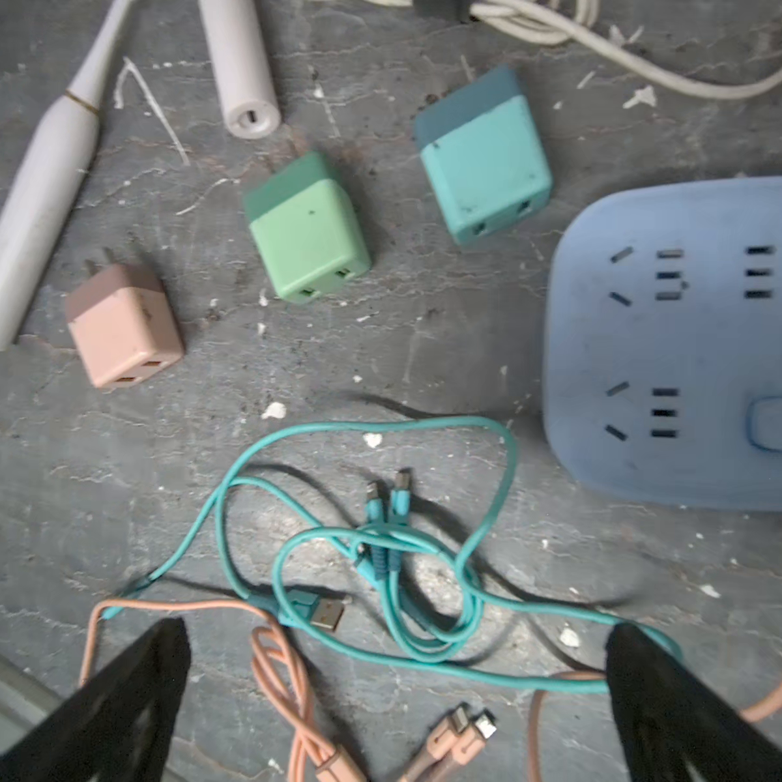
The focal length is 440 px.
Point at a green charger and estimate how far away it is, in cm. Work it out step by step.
Location: (301, 213)
Edge pixels: (257, 248), (353, 207)
Size in pixels = √((353 - 257)² + (248 - 207)²) = 104 px
Physical size ≈ 4.3 cm
Distance from the camera = focal length × physical size / size in pixels = 440 × 4.3 / 104 = 18.2 cm
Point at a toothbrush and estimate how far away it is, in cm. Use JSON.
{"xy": [49, 174], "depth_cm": 22.1}
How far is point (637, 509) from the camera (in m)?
0.173
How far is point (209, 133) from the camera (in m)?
0.221
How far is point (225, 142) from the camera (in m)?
0.219
